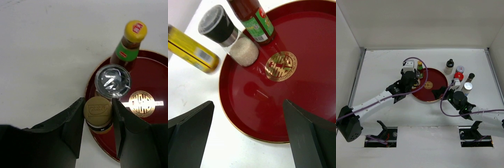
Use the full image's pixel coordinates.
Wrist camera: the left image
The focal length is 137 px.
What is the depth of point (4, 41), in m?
0.390
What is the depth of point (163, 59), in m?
0.389
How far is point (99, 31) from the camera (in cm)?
42.3
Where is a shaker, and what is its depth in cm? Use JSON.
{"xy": [112, 81], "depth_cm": 22.9}
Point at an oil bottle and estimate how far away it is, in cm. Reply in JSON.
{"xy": [97, 112], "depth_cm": 12.6}
